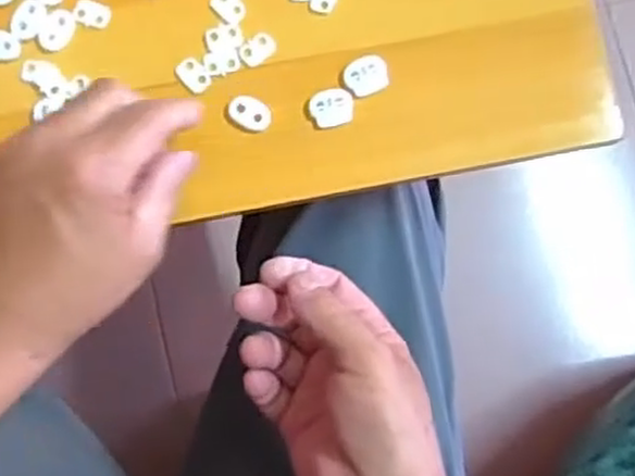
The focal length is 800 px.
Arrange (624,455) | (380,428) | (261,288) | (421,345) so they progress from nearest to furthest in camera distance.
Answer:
(380,428)
(261,288)
(421,345)
(624,455)

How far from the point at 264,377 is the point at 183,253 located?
0.517m

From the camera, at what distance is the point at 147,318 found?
0.889 meters

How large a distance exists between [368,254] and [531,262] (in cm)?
55.1

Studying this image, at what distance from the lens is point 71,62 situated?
0.422 meters

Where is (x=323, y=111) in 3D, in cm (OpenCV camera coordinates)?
(0.3, -6.7, 42.4)

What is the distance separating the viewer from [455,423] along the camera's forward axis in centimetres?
50.2

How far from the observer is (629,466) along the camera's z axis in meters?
0.680

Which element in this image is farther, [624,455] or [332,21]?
[624,455]

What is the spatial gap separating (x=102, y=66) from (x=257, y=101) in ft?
0.276

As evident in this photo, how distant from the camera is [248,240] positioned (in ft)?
1.848

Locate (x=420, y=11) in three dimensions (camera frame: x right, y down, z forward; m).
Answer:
(0.054, -0.120, 0.428)

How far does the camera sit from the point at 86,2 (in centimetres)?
42.7

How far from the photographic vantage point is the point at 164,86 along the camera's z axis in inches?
16.64

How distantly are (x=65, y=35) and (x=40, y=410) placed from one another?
276 mm

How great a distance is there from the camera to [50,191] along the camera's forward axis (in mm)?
327

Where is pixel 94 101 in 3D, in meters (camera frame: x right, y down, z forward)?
(-0.100, -0.061, 0.356)

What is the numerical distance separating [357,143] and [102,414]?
562 mm

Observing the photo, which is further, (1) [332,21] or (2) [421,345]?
(2) [421,345]

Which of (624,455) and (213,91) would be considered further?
(624,455)

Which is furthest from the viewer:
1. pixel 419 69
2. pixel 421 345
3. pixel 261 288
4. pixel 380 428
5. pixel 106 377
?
pixel 106 377

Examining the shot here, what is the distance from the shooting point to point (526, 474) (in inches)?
30.87

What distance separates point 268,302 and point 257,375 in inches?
1.48
